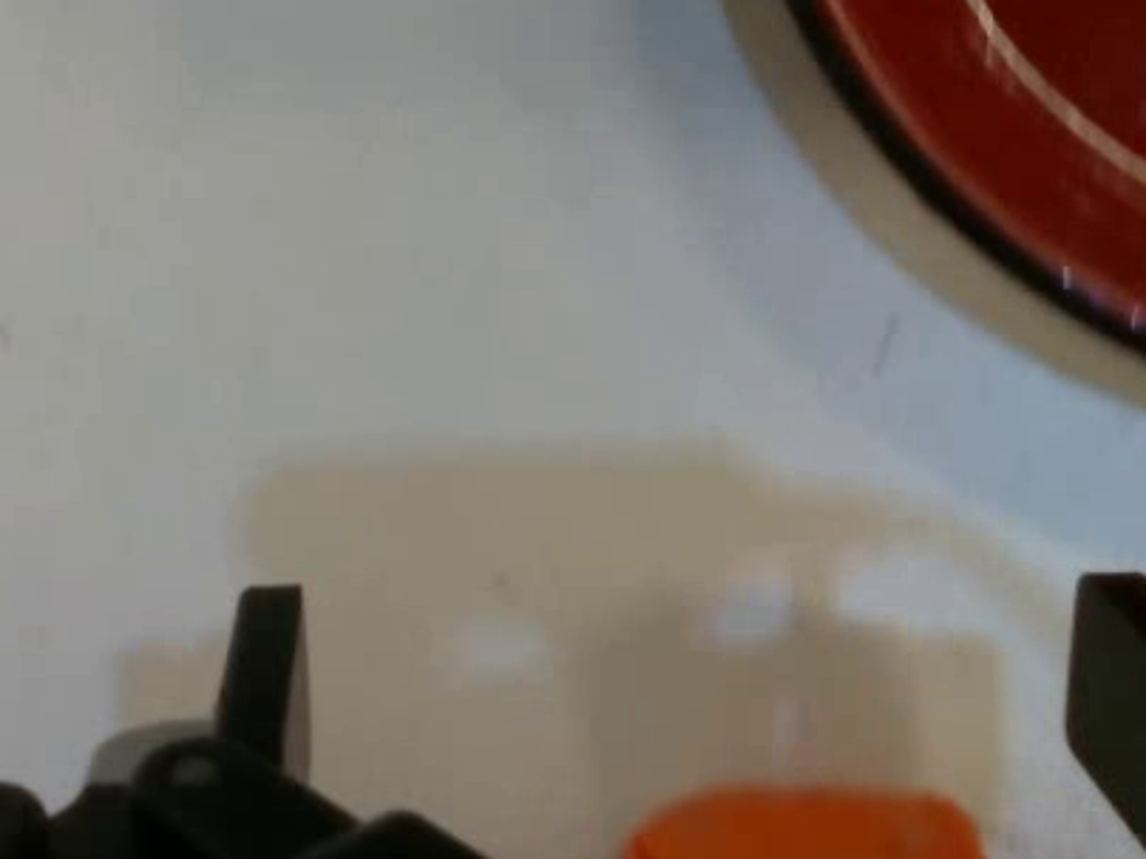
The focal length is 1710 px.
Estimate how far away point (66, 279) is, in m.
0.344
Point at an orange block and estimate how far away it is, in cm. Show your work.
Position in the image: (738, 846)
Opposite edges: (628, 849), (980, 849)
Apparent size = 980 - 628 = 352 px
Actual size: about 5.7 cm
Depth = focal length * actual size / apparent size = 1710 * 5.7 / 352 = 27.7 cm
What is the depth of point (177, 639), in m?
0.336
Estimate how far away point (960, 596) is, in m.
0.305
